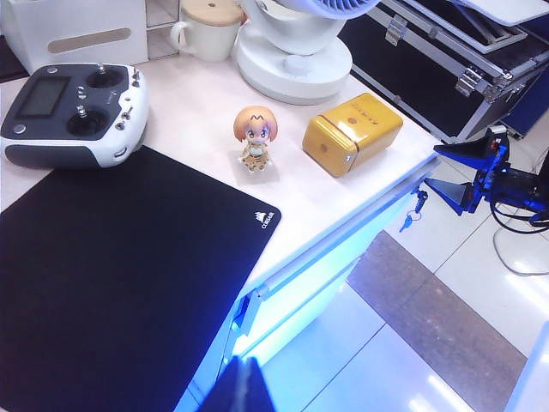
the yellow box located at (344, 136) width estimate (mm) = 89
